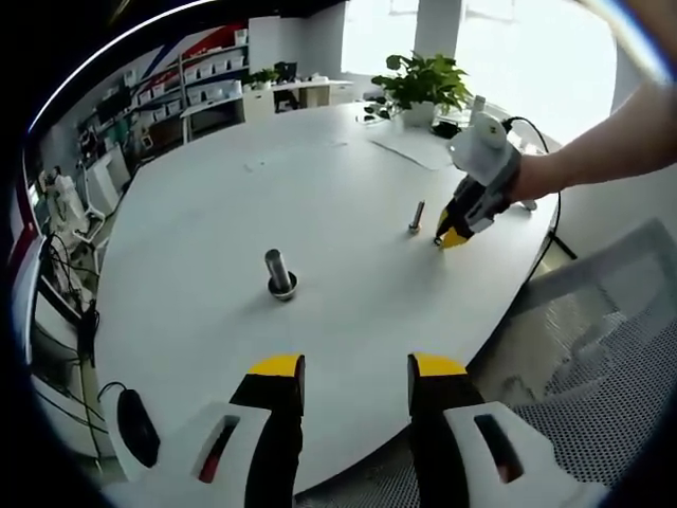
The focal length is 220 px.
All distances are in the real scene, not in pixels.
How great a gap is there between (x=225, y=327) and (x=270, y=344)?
0.063 meters

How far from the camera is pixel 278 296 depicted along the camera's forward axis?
249 mm

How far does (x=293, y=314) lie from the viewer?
9.81 inches

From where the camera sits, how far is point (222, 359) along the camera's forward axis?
0.203 meters

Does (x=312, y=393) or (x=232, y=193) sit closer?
(x=312, y=393)

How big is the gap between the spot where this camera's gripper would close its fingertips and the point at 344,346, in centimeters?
11.3

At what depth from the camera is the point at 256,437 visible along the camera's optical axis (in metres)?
0.045

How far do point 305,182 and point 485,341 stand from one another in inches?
16.79

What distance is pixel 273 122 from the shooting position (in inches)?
31.84

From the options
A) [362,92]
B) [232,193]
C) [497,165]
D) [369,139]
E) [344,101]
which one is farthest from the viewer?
[362,92]

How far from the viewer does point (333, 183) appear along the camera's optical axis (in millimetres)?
442

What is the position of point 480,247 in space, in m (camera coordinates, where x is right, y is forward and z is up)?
(0.220, 0.341, 0.017)

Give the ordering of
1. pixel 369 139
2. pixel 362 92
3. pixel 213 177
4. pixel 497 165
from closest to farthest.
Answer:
pixel 497 165 → pixel 213 177 → pixel 369 139 → pixel 362 92

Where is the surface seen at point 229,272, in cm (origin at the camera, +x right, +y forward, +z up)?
(-17.6, 28.4, -2.2)

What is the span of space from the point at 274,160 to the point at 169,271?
1.247 ft

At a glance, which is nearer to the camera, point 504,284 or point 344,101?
point 504,284

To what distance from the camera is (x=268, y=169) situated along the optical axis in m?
0.485

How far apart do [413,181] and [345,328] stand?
1.193ft

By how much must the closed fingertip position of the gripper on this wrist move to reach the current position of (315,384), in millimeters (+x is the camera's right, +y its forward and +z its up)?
(-35, 74, -78)

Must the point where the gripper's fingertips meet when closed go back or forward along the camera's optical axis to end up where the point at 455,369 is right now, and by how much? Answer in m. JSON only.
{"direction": "back", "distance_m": 0.038}

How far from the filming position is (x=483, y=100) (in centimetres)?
79.0

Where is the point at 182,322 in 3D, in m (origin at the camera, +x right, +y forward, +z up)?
(-0.226, 0.225, -0.086)

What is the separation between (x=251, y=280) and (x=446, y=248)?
0.283 metres

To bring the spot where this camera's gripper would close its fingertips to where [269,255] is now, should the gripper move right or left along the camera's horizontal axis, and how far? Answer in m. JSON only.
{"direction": "left", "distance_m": 0.084}

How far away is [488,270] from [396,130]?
2.168 feet

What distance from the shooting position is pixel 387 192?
42.8 centimetres
